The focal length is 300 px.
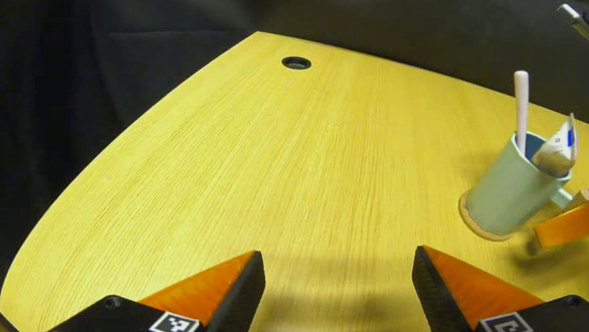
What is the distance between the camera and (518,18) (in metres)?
0.377

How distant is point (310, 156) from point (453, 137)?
241 mm

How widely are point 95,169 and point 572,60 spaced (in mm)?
882

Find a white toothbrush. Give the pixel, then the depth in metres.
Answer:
(521, 105), 0.215 metres

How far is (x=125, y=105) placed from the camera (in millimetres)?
634

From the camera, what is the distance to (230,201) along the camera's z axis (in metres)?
0.284

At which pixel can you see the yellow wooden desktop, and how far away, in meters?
(269,164), 0.327 meters

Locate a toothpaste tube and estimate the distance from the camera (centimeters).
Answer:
(561,146), 16.8 centimeters

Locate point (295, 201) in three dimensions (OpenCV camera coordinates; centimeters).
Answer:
(0.0, 4.0, 29.4)

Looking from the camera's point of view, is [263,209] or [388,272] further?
[263,209]

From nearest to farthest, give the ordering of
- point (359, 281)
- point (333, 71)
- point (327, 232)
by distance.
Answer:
point (359, 281) < point (327, 232) < point (333, 71)

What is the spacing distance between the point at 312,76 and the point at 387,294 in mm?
400

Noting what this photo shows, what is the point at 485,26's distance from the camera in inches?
16.41

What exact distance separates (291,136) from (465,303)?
12.05 inches

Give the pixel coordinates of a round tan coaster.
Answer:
(475, 226)

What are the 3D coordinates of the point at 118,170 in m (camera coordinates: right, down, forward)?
(-0.199, 0.011, 0.289)

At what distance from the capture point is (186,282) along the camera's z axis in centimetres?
11.3

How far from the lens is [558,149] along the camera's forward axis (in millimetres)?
169

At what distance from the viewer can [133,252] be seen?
22.6 centimetres

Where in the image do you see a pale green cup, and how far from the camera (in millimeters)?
[512, 192], 229 millimeters

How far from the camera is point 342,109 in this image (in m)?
0.422

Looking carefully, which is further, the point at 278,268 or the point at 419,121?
the point at 419,121
